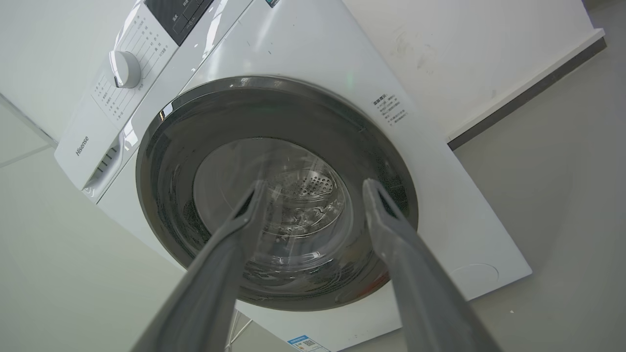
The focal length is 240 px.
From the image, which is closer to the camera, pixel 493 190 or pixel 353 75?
pixel 353 75

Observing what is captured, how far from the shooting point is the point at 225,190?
0.490 m

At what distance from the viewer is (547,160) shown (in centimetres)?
64.2

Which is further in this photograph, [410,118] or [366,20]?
[366,20]

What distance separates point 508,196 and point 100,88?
38.91 inches

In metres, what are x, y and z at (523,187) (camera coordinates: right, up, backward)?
(0.587, -0.036, -0.643)

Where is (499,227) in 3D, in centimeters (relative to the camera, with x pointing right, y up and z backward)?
(34.4, -9.7, -42.9)

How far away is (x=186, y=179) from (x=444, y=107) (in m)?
0.912

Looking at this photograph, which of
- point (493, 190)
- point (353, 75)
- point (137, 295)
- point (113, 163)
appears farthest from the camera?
point (137, 295)

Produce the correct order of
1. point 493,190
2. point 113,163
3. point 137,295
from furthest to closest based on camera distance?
1. point 137,295
2. point 493,190
3. point 113,163

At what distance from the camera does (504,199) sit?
0.661 meters

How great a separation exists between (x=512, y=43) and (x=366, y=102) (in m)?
0.821

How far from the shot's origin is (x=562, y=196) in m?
0.549

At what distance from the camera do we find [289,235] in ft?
1.789

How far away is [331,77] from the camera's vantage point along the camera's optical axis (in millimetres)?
342

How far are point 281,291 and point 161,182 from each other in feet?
1.106

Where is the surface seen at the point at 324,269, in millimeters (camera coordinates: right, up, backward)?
(29, -202, -509)

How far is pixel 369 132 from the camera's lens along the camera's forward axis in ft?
1.054

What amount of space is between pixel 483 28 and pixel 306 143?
0.839m

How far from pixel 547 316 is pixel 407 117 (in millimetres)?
466

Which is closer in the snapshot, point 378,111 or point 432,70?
point 378,111

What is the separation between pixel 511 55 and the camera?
80.2cm

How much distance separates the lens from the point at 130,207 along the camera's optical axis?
0.502 metres
